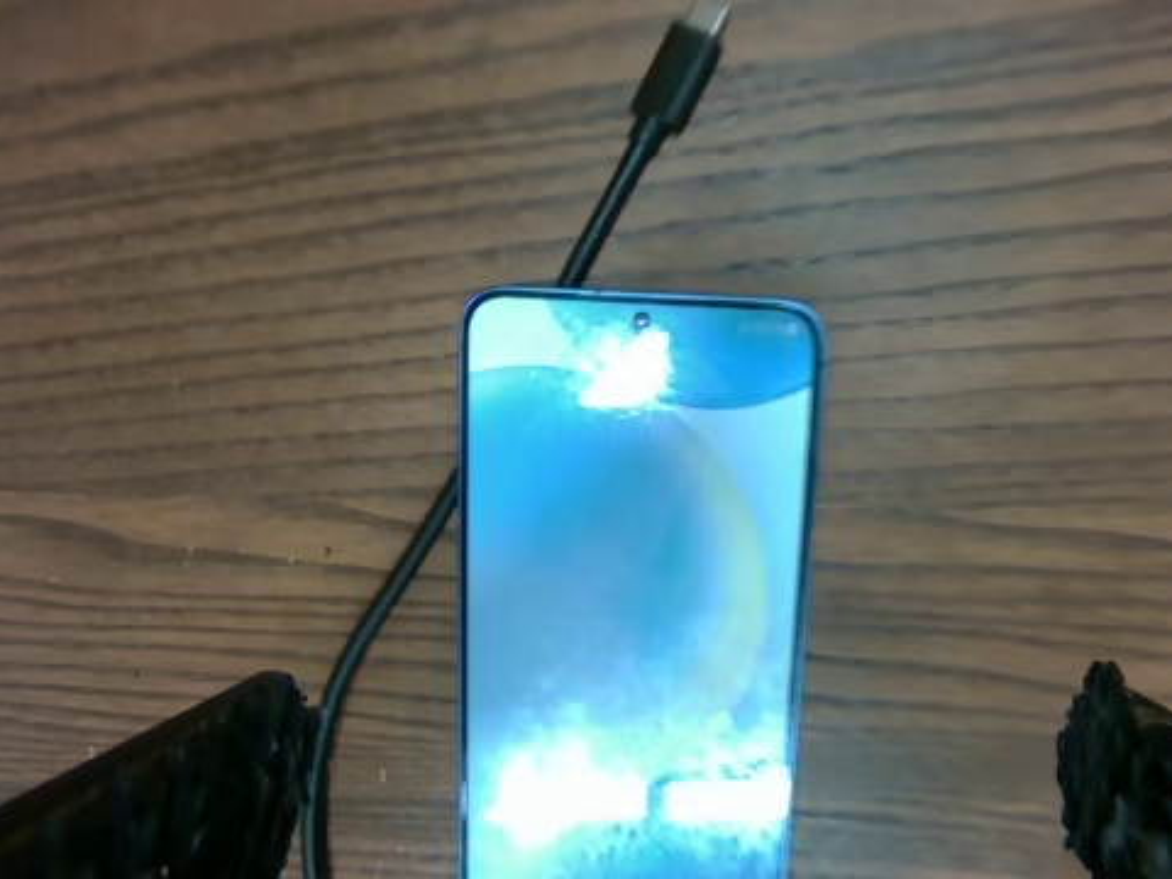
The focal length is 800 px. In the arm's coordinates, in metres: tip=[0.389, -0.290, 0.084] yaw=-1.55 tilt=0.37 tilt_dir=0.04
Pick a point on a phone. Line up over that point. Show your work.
Phone: at (640, 394)
Spot straight below the gripper: (698, 569)
Gap right in the picture ≈ -0.012 m
Gap up in the picture ≈ 0.037 m
Picture right, in the arm's axes = (cos(yaw), sin(yaw)) = (cos(-1.55), sin(-1.55)) = (0.021, -1.000)
Picture up, in the arm's axes = (-sin(yaw), cos(yaw)) = (1.000, 0.021)
Move = gap right · picture right + gap up · picture up = -0.012 · (0.021, -1.000) + 0.037 · (1.000, 0.021) = (0.037, 0.013) m
Target = tip + move = (0.389, -0.290) + (0.037, 0.013) = (0.426, -0.277) m
Length of the move = √(0.037² + 0.013²) = 0.039 m
Already lined up (within 0.02 m)? 0.039 ≥ 0.02, so no
